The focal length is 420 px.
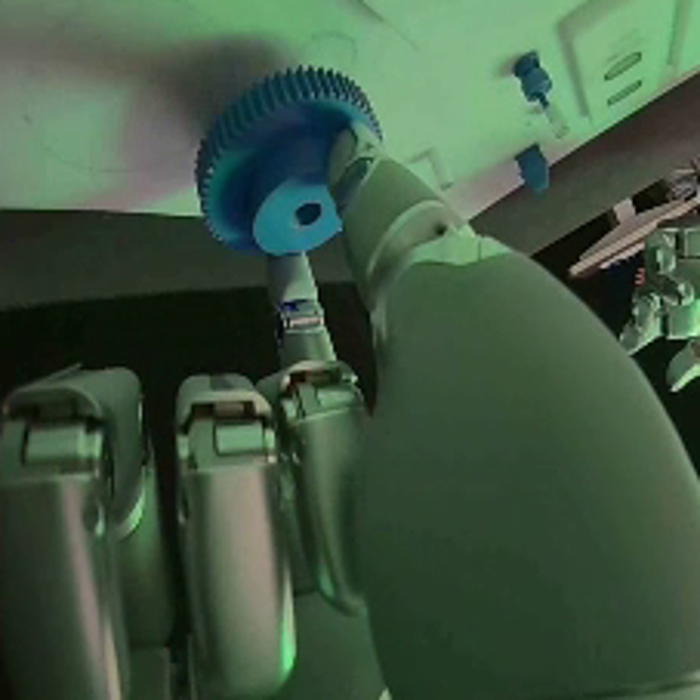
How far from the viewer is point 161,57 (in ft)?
0.32

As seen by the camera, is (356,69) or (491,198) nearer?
(356,69)

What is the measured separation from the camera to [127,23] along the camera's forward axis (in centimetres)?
8.4

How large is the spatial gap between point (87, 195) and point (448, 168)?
19.6cm

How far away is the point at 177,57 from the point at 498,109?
16.3cm

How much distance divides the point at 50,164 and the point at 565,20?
0.20m

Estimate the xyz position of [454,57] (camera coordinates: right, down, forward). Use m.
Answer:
(0.040, -0.094, 0.146)

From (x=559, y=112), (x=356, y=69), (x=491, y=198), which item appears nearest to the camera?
(x=356, y=69)

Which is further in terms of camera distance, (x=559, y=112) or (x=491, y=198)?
(x=491, y=198)

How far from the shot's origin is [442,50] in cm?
14.0

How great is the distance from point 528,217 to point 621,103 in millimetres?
227

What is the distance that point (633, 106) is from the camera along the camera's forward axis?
22.8 centimetres

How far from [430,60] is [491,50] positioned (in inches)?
1.20

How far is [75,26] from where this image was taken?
7.7cm

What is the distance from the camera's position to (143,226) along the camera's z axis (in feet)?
0.56

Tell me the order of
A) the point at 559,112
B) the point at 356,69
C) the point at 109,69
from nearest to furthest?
1. the point at 109,69
2. the point at 356,69
3. the point at 559,112

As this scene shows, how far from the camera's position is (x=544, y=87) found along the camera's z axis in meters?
0.16

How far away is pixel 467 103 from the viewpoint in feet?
0.60

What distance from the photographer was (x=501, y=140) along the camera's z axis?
0.23 m

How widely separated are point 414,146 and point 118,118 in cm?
14.2

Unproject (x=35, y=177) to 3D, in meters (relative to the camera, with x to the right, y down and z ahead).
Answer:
(-0.104, -0.044, 0.111)

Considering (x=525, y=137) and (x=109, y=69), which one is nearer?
(x=109, y=69)

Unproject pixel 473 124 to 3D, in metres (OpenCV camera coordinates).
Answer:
(0.064, -0.097, 0.202)
